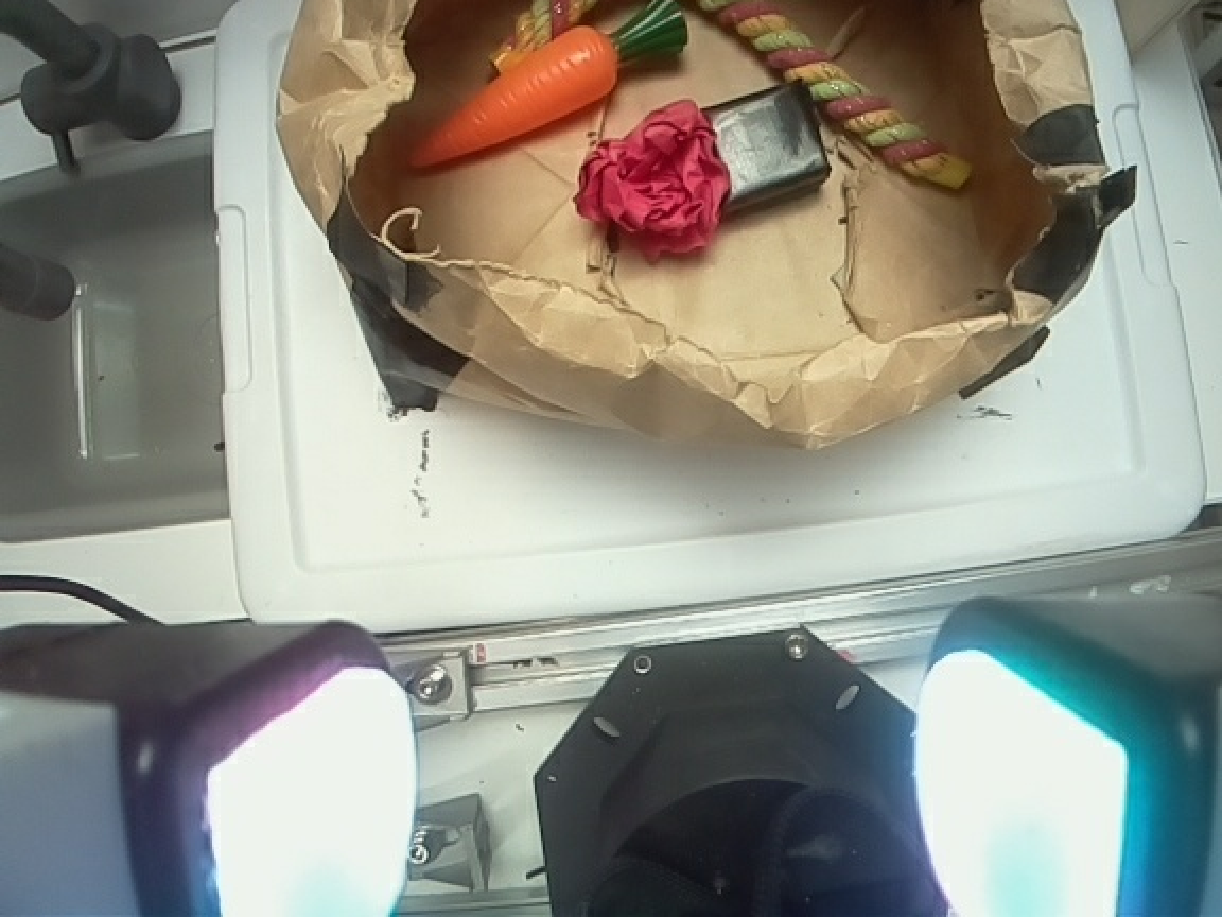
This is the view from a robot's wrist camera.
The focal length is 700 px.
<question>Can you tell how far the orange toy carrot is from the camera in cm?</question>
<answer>About 28.4 centimetres.</answer>
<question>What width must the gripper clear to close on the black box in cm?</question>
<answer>About 4.1 centimetres.</answer>
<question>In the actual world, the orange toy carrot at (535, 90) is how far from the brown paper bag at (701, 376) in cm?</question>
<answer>About 17.1 centimetres.</answer>
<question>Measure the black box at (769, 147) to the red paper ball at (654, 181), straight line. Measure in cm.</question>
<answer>About 5.2 centimetres.</answer>
